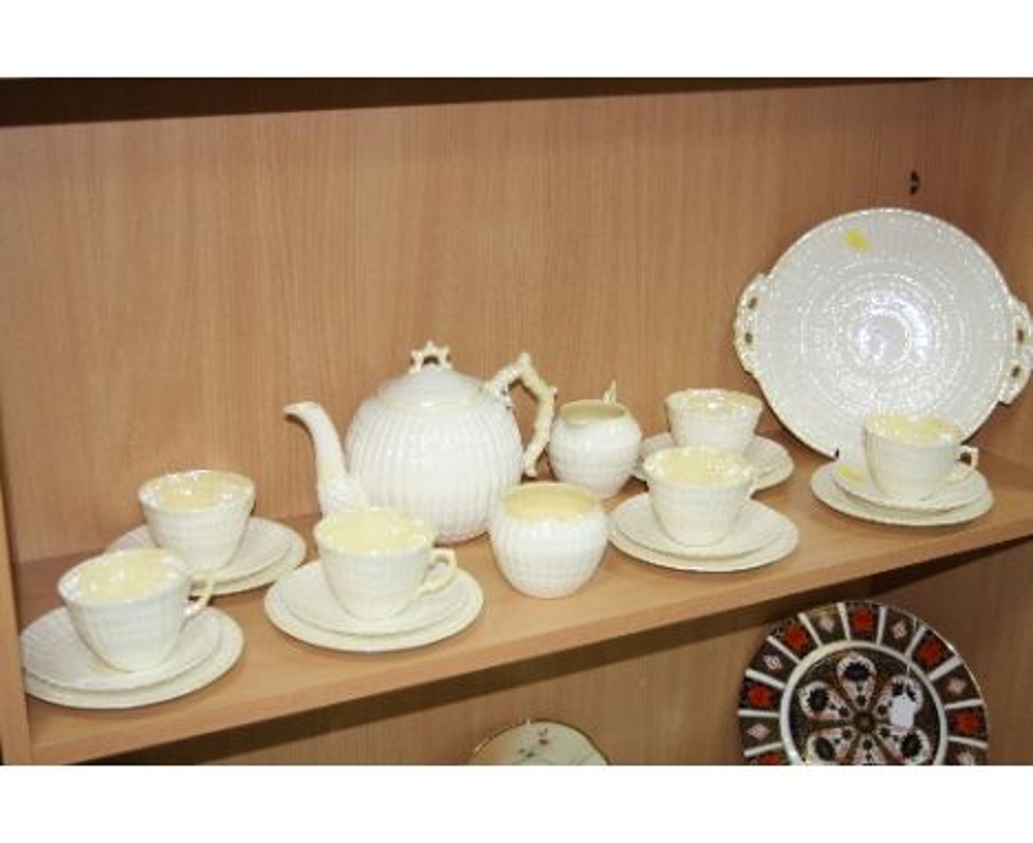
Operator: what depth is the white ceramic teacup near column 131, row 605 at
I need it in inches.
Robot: Somewhere near 51.4 in.
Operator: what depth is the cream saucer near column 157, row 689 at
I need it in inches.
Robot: Somewhere near 52.0 in.
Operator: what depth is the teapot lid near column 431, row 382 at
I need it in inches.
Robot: Somewhere near 59.5 in.
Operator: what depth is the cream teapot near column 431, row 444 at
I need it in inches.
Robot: Somewhere near 58.7 in.
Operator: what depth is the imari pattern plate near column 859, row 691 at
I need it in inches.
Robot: Somewhere near 71.9 in.
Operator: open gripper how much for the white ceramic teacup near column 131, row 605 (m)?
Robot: Best guess: 0.102 m.
